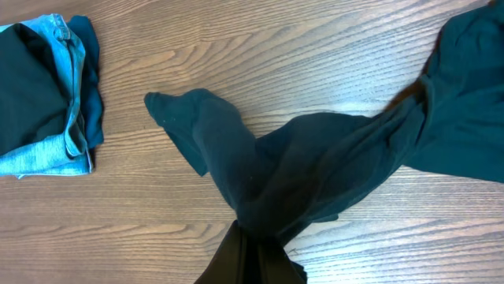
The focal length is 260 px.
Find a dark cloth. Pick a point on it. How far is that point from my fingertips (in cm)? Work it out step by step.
Where the fingertips would meet: pixel (250, 233), depth ≈ 9.5 cm
Dark cloth: pixel (34, 99), depth ≈ 35.2 cm
Ahead = object depth - fingertip depth = 35.2 - 9.5 = 25.7 cm
Right of the fingertips ≈ -30.3 cm
Down from the fingertips ≈ -9.3 cm
Straight-line distance = sqrt(ahead^2 + right^2 + down^2) = sqrt(25.7^2 + (-30.3)^2 + (-9.3)^2) = 40.8 cm
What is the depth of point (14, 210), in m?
0.517
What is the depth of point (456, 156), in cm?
31.0
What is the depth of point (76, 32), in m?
0.429
